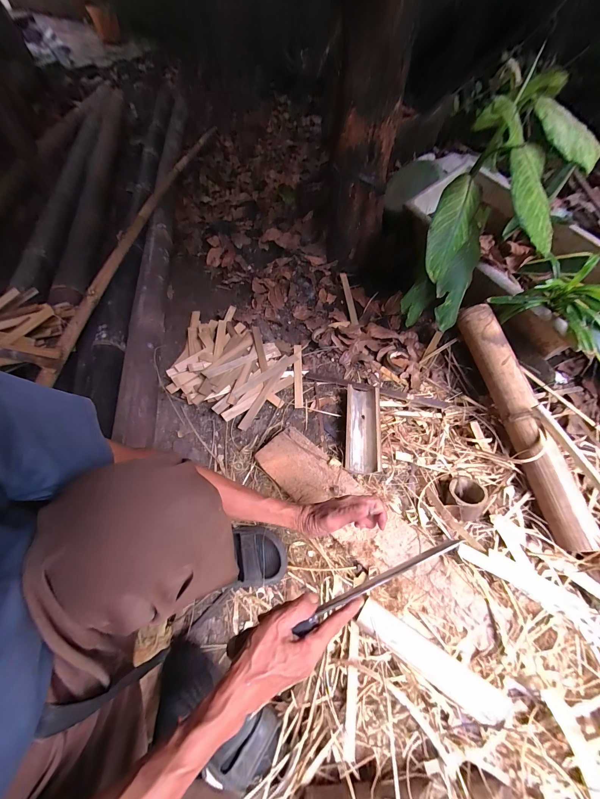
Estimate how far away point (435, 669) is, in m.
0.43
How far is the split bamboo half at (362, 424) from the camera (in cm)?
70.0
